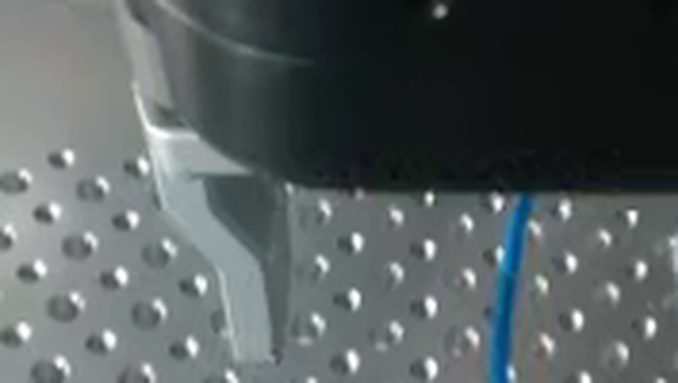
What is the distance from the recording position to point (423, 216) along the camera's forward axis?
32.3 cm

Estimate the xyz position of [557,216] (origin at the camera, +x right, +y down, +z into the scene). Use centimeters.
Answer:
(6.2, 0.7, 32.8)

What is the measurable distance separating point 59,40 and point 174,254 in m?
0.089

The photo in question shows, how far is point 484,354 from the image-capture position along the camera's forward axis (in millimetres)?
293

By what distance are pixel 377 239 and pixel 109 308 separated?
0.073 metres

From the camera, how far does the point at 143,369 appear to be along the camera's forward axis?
281 mm

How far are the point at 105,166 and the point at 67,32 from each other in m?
0.057

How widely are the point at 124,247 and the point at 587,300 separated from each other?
0.405 feet

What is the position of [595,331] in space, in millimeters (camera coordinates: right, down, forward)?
(67, 37, 301)

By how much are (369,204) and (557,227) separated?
2.11 inches

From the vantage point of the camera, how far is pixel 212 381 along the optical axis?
11.08 inches

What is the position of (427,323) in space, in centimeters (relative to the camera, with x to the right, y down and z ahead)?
(2.3, 3.4, 29.8)

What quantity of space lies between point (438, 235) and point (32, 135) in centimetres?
11.5

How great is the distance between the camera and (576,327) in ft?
1.002

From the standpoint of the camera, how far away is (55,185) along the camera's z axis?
317 millimetres

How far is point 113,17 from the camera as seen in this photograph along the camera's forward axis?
366 millimetres

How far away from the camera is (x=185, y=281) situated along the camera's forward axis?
0.984 feet

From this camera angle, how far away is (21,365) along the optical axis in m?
0.278
